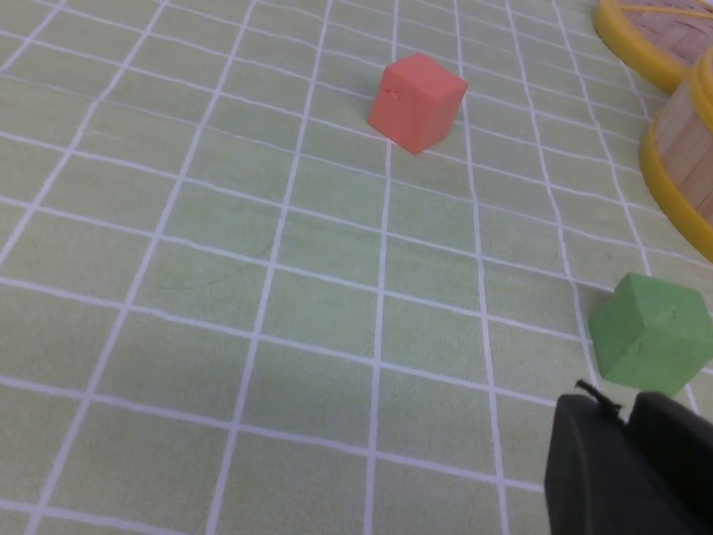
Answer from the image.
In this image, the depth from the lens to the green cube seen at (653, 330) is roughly 27.1 cm.
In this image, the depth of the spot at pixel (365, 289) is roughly 28.9 cm.
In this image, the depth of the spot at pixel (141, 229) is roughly 27.6 cm.
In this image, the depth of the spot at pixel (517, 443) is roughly 25.4 cm.
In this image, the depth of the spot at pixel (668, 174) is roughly 40.7 cm.
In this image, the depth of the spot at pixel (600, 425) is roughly 10.2 cm.
